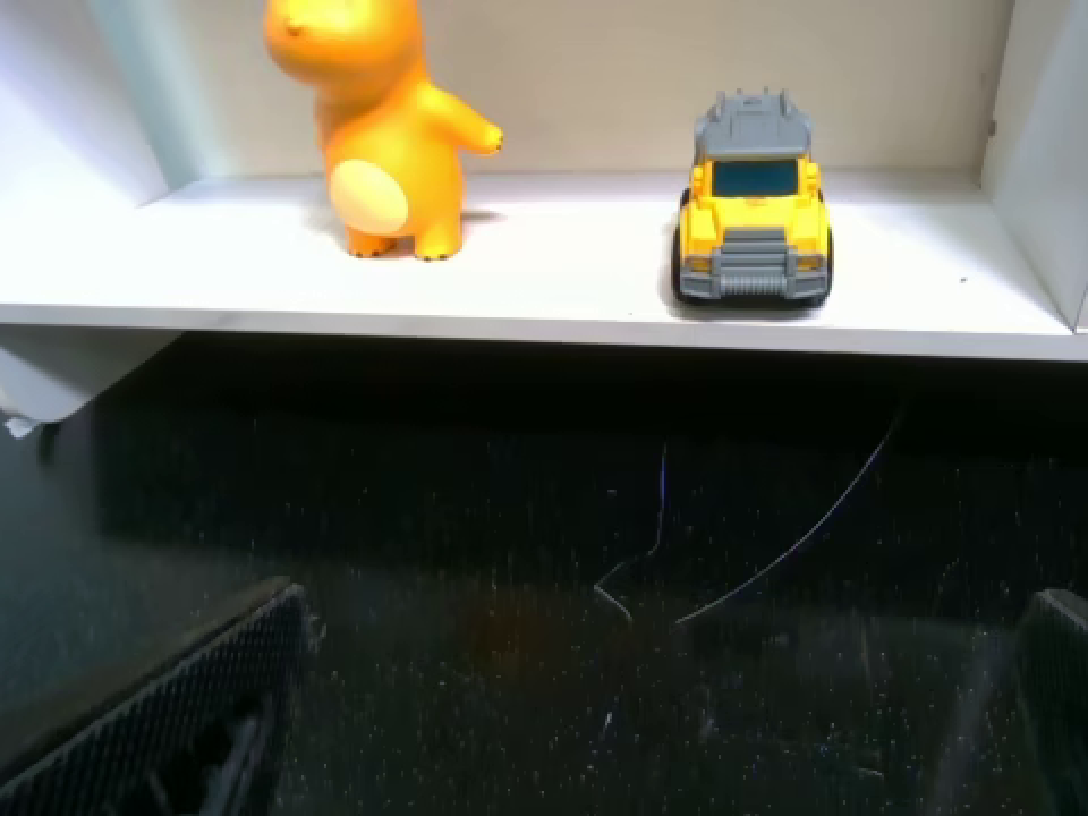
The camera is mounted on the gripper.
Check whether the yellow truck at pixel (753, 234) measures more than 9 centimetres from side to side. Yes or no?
no

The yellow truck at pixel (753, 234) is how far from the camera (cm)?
Around 26.8 centimetres.

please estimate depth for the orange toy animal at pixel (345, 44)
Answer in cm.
The depth is 29.3 centimetres.

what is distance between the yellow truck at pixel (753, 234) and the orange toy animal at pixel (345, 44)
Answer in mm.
I'd say 181 millimetres.

